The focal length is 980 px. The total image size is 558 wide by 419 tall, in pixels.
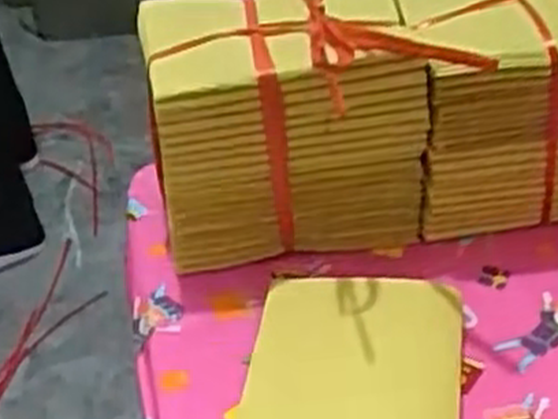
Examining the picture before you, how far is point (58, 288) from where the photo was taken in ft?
5.744

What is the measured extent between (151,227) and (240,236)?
9.3cm

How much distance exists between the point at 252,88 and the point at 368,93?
6.7cm

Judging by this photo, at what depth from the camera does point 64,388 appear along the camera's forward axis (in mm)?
1572

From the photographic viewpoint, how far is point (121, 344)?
5.335 ft

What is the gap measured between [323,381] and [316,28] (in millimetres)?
203

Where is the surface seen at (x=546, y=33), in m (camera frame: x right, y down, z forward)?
(0.174, -0.114, 0.643)

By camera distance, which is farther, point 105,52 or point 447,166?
point 105,52

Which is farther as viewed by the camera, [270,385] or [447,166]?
[447,166]

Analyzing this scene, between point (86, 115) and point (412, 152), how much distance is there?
1.931 metres

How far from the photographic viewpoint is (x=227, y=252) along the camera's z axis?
24.76 inches

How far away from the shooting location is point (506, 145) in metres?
0.608

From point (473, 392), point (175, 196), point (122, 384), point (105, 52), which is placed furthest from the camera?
point (105, 52)

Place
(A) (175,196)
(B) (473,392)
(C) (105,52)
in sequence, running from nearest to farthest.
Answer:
(B) (473,392) < (A) (175,196) < (C) (105,52)

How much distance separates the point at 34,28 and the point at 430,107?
6.752 ft

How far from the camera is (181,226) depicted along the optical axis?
24.07 inches

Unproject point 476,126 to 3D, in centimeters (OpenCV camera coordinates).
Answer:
(11.9, -5.0, 59.7)

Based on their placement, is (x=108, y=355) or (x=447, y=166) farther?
(x=108, y=355)

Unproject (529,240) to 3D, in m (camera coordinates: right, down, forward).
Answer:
(0.166, 0.020, 0.651)

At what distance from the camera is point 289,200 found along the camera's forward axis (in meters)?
0.610

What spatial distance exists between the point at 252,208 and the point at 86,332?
113.2 cm

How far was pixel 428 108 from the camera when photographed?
585mm

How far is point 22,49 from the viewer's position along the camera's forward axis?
2.596m
